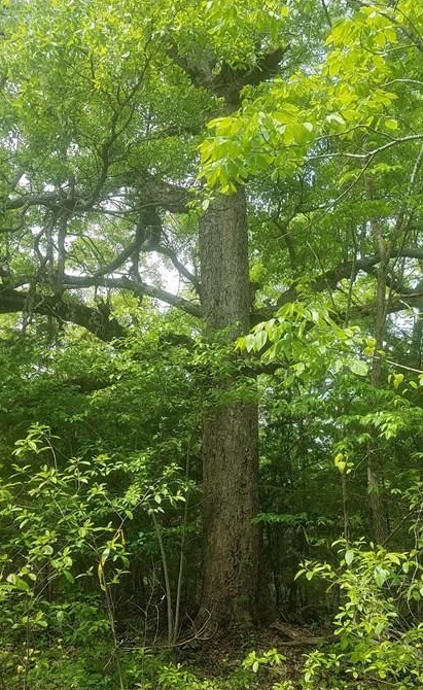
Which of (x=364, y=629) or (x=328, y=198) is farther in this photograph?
(x=328, y=198)

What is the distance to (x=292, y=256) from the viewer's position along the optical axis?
6.76 meters

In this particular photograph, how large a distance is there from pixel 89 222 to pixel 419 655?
777 centimetres

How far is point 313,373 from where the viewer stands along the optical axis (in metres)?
3.09

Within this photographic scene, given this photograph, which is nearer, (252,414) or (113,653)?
(113,653)

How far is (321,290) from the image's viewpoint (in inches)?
274

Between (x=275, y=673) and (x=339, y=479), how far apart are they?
219 centimetres

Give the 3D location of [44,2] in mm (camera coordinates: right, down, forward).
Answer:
(-1569, -3220, 5290)

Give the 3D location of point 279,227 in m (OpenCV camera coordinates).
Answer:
(0.88, -1.52, 7.27)

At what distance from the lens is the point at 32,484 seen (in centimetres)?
457

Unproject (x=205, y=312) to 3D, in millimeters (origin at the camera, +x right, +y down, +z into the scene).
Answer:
(-72, -380, 6581)

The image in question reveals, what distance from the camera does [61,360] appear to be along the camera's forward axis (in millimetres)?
4925

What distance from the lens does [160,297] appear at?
7.48 meters

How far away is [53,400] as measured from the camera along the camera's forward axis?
500 centimetres

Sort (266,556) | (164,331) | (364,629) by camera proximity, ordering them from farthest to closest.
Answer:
(266,556) → (164,331) → (364,629)

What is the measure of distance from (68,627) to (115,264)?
5417 mm

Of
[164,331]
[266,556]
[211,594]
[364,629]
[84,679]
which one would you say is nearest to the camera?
[364,629]

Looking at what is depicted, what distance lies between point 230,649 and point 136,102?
5.73 metres

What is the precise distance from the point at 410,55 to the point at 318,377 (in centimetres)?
263

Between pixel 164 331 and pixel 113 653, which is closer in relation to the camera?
pixel 113 653

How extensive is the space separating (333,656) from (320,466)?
394cm

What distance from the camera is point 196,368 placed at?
4.61 metres

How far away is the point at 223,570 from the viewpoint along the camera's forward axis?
5.79 m
